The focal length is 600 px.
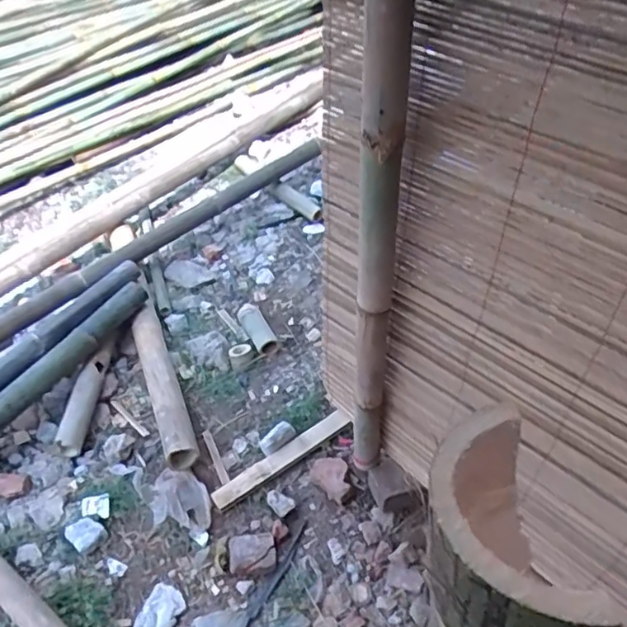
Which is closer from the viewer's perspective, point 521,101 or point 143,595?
point 521,101

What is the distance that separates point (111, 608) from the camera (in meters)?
1.364

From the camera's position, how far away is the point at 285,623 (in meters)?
1.321

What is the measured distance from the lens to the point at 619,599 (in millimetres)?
1142

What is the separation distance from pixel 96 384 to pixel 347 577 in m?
0.914

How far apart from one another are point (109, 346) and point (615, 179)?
61.12 inches

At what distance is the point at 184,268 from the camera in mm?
2188

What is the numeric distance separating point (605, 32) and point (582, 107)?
90 mm

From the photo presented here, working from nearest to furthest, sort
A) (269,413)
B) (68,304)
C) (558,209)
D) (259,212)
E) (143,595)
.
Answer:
(558,209)
(143,595)
(269,413)
(68,304)
(259,212)

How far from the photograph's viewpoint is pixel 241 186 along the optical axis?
2.464 metres

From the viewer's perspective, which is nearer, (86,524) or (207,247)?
(86,524)

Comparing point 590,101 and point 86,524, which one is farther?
point 86,524

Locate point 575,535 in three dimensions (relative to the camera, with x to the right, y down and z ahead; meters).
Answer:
(0.501, 0.426, 1.156)

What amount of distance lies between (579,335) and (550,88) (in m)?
0.382

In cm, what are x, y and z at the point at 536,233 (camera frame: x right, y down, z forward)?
(33.6, -12.0, 90.9)

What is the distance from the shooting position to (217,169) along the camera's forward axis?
270.8 cm

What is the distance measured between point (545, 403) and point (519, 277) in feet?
0.802

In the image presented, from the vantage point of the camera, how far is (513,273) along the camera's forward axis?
0.973 m

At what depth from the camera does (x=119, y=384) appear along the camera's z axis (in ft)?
6.187

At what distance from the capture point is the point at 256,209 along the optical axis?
2.512 m

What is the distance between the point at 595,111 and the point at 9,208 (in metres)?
2.492

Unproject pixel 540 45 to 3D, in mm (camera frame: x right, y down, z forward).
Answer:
(283, -333, 751)

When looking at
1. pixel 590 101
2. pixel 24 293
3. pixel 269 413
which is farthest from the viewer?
pixel 24 293
